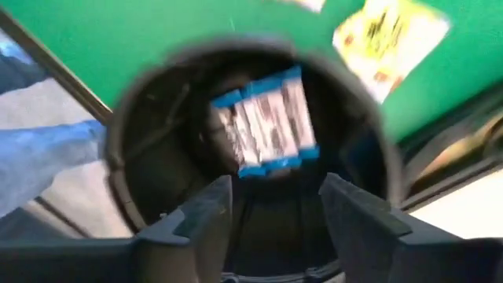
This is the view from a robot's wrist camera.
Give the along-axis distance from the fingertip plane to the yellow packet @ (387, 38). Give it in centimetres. 14.1 cm
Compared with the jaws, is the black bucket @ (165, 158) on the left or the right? Left
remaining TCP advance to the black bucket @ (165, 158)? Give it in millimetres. 100 mm
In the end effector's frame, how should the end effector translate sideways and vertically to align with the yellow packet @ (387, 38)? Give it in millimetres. Right by 103 mm; up by 62 mm
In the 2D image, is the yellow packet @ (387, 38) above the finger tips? Yes
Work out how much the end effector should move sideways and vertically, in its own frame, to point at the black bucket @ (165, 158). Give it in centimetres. Left by 8.7 cm; down by 3.3 cm
